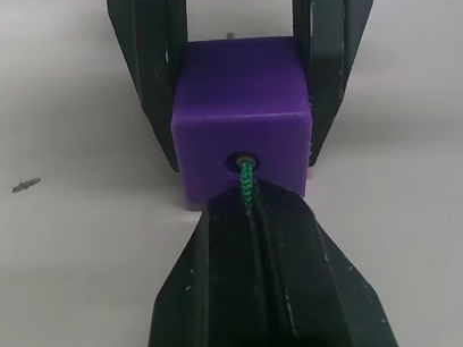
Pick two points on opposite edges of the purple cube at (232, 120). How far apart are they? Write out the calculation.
Real size ≈ 2.9 cm
Endpoints: (170, 128), (311, 112)
Size in the image = √((311 − 170)² + (128 − 112)²) = 142 px
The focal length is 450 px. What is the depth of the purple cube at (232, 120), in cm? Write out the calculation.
Distance = focal length × real size ÷ size in the image = 450 × 2.9 ÷ 142 = 9.2 cm
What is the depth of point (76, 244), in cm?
10.7
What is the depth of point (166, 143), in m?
0.11
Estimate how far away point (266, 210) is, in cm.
8.3
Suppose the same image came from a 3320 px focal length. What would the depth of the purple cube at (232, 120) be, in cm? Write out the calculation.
Distance = focal length × real size ÷ size in the image = 3320 × 2.9 ÷ 142 = 67.8 cm
